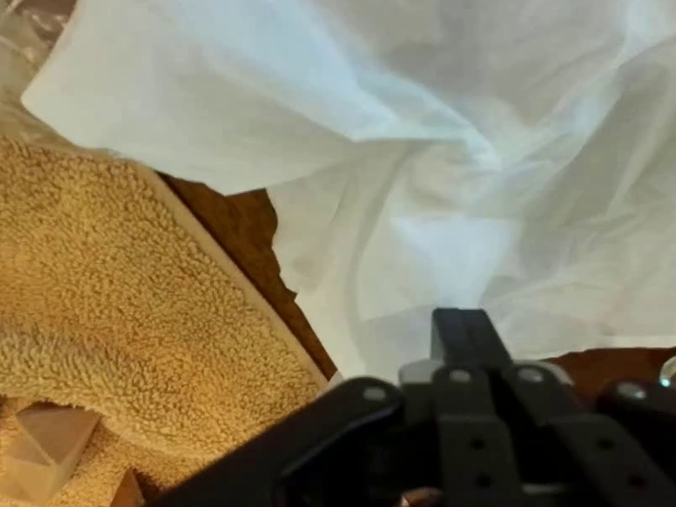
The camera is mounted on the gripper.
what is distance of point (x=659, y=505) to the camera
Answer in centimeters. ~8.1 cm
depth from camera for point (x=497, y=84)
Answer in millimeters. ~161 mm
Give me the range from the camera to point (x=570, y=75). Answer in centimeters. ~16.1 cm
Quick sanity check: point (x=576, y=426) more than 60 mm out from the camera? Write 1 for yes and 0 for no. 1
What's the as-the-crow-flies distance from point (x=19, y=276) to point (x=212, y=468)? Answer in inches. ~5.5 in
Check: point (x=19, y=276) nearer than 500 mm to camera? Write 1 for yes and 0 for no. 1
